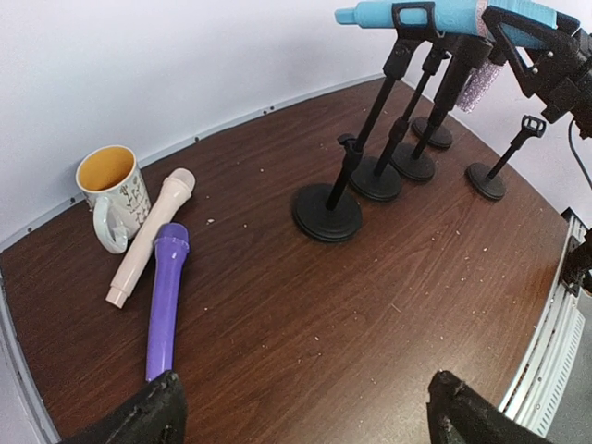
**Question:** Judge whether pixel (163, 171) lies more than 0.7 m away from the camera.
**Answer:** no

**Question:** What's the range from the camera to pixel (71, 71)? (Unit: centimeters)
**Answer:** Close to 31.4 cm.

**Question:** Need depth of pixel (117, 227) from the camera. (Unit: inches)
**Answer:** Close to 15.2 in.

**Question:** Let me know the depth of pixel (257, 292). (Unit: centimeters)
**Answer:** Roughly 41.9 cm.

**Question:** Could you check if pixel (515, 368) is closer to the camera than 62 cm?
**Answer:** yes

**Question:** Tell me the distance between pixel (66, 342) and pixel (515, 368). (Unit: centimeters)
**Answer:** About 69.2 cm apart.

